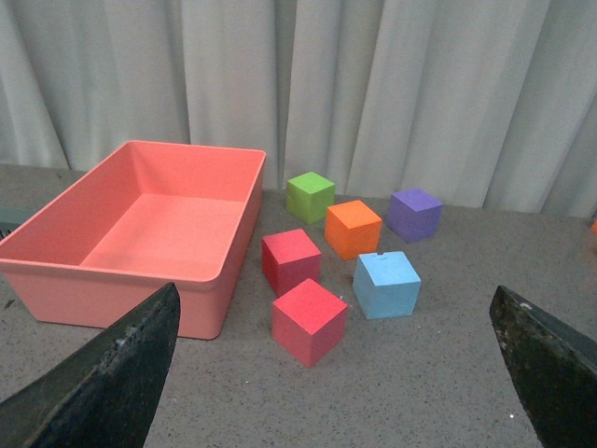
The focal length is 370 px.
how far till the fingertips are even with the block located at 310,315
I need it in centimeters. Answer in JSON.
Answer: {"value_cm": 21.4}
